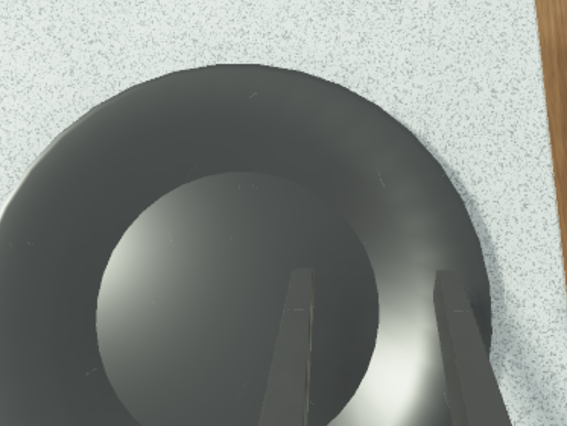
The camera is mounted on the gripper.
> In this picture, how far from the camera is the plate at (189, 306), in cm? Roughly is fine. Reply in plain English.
29 centimetres.
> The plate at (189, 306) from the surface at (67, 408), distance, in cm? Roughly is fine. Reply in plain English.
Approximately 7 centimetres.
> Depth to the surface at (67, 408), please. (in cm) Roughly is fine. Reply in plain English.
Close to 28 centimetres.
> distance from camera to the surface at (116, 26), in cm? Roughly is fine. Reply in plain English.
Roughly 31 centimetres.
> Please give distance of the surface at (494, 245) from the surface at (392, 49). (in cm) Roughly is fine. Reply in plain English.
I get 11 centimetres.
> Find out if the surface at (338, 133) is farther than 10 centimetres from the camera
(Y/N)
Y
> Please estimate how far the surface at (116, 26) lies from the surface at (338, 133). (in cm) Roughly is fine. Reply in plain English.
Looks like 13 centimetres.
